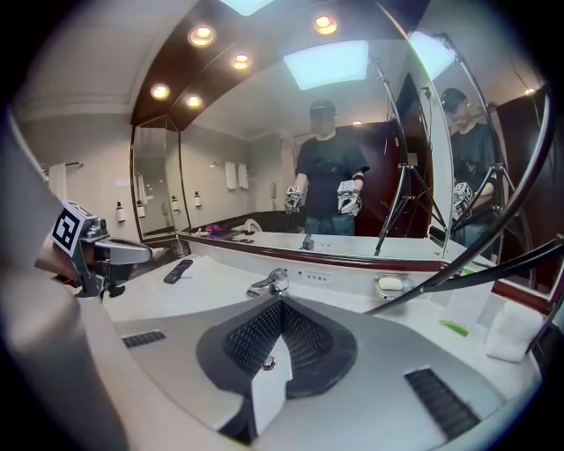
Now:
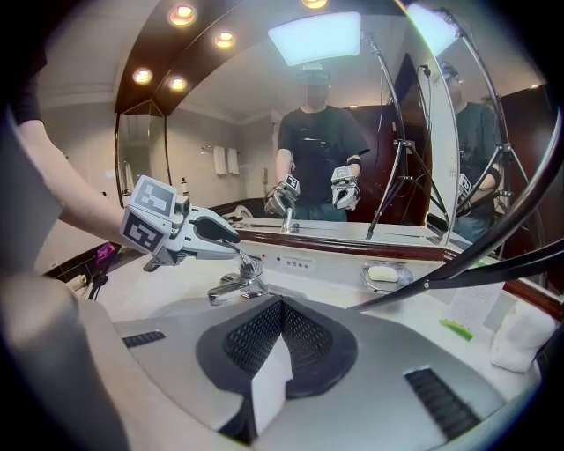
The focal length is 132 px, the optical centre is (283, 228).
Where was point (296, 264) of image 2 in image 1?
[316, 277]
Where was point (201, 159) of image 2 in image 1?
[213, 174]
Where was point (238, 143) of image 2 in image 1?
[248, 158]
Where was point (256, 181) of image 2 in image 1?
[264, 195]
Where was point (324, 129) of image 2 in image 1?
[333, 152]
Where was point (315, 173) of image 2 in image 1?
[323, 188]
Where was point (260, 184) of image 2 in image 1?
[269, 198]
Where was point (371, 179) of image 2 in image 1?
[376, 196]
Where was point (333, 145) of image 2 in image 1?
[340, 165]
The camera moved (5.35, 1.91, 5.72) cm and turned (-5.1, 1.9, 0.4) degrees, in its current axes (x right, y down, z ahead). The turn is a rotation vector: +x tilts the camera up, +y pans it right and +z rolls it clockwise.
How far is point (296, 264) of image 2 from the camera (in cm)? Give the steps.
Same point in image 1: (316, 277)
Lens distortion: small
Corrected for the turn = (316, 277) rotated by (5.1, -1.9, -0.4) degrees = (311, 264)
Disparity in x = 311 − 296 = 15 px
Pixels from centre = 311 − 283 = 28 px
Depth = (focal length × move right − pixels from centre × move ahead) / disparity = (132 × 5.35 − 28 × 5.72) / 15 = (706.2 − 160.16) / 15 = 546.04 / 15 = 36.4 cm
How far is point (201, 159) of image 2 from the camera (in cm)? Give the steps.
Same point in image 1: (213, 174)
Lens distortion: too large to triangulate
Depth by eye ≈ 134.3 cm
